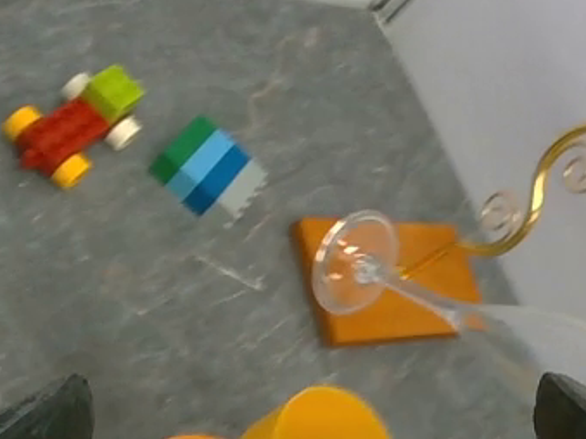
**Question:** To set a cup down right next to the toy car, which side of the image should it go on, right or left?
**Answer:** left

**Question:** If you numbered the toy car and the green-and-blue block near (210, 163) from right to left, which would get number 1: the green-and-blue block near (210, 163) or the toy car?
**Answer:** the green-and-blue block

